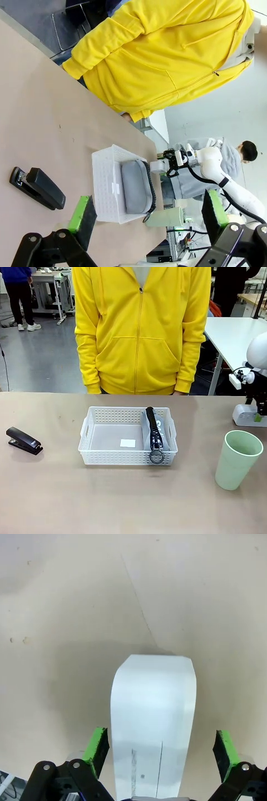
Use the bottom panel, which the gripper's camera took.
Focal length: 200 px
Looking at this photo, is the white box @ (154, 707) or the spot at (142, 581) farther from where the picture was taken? It's the spot at (142, 581).
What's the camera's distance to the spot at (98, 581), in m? I'd say 0.160 m.
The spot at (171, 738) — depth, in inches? 4.4 in or so.
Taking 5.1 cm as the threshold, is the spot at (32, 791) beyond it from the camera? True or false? true
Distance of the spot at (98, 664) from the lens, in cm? The spot at (98, 664) sits about 18.1 cm away.
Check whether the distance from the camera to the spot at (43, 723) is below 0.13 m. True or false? false
